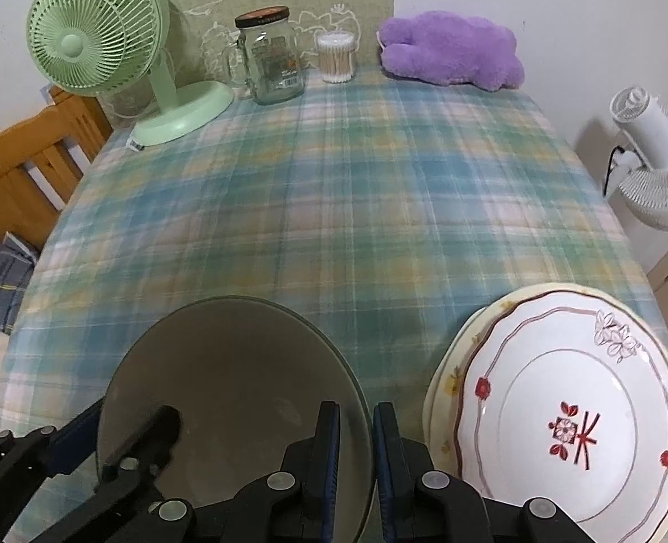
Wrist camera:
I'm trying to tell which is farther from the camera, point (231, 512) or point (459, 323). point (459, 323)
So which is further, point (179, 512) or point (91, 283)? point (91, 283)
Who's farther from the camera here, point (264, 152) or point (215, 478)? point (264, 152)
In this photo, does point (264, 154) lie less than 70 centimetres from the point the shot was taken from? yes
